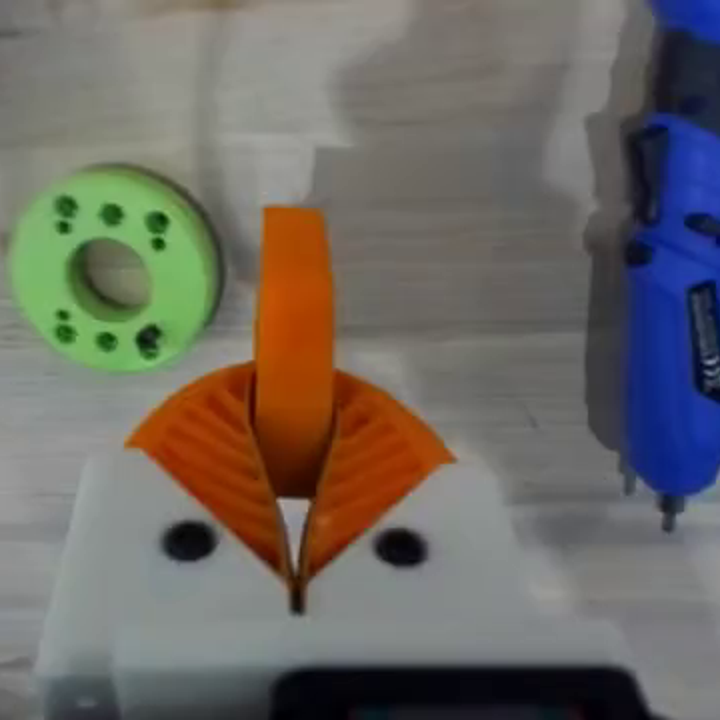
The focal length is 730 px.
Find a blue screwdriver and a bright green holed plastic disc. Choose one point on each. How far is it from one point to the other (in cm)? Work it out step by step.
Blue screwdriver: pixel (711, 149), depth ≈ 25.1 cm
Bright green holed plastic disc: pixel (115, 203), depth ≈ 30.2 cm
Offset across the image ≈ 21.6 cm
Depth offset = 30.2 − 25.1 = 5.1 cm
Total distance = √(offset across the image² + depth offset²) = √(21.6² + 5.1²) = 22.2 cm
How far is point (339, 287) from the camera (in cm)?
32.4
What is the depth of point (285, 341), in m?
0.158
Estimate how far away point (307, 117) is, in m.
0.296
